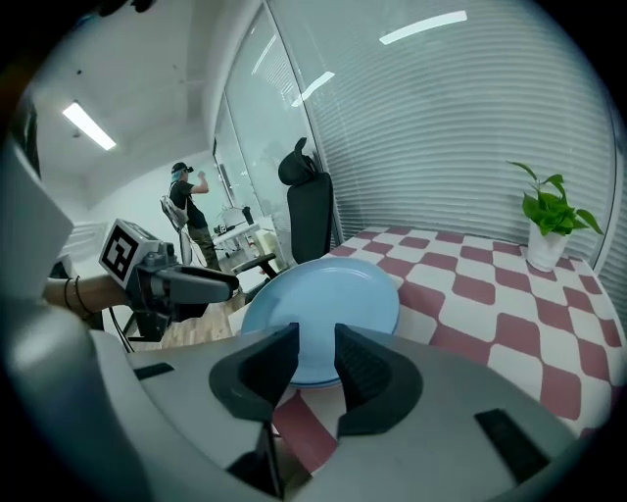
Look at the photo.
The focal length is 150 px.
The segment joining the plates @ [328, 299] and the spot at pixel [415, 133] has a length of 55 cm.
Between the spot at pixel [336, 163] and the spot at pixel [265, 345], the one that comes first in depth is the spot at pixel [265, 345].
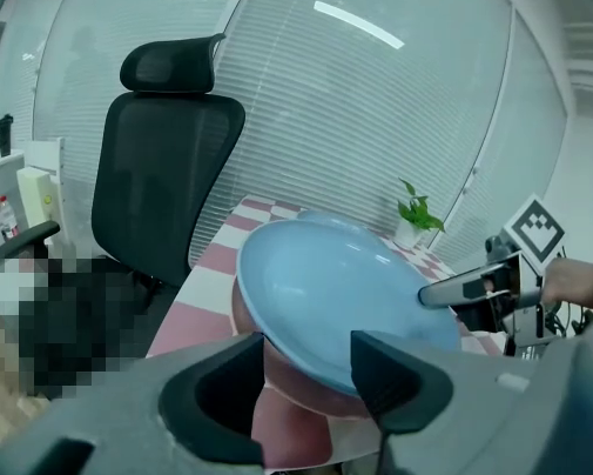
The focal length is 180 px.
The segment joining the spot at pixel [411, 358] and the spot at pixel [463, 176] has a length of 96 cm.
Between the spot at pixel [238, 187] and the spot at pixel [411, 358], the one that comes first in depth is the spot at pixel [411, 358].
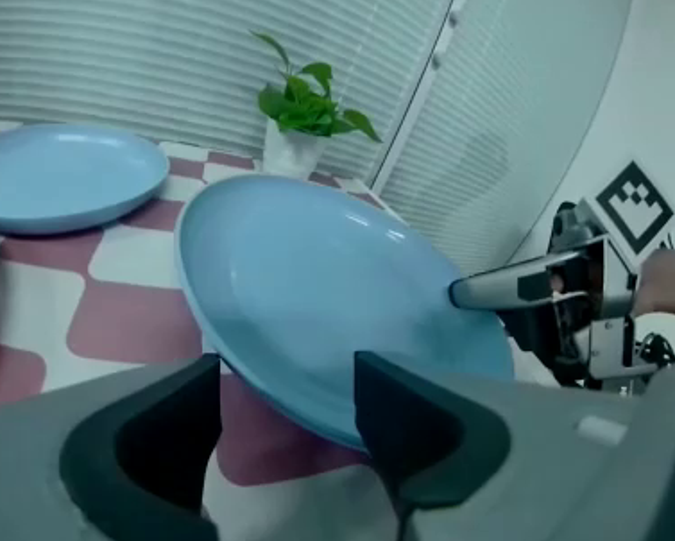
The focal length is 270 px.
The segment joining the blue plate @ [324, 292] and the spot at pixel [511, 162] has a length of 100 cm.
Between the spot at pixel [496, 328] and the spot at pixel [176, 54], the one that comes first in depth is the spot at pixel [496, 328].
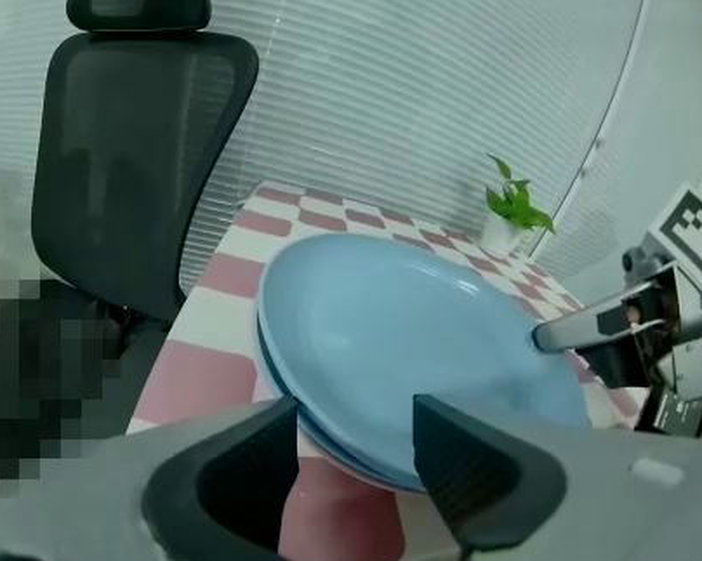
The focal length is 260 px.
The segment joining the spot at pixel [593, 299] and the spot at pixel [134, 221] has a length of 172 cm.
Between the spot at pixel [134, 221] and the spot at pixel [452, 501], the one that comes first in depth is the spot at pixel [452, 501].
